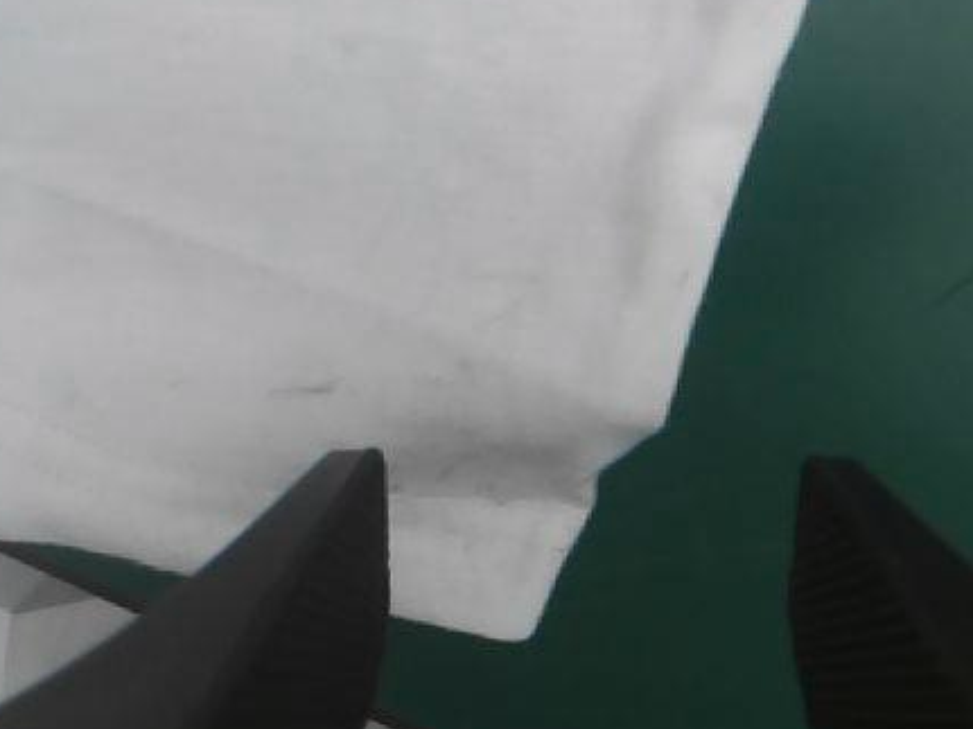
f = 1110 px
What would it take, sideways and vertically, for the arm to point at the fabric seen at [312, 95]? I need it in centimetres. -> left by 3.9, up by 3.7
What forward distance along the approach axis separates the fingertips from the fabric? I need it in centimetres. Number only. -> 5.2
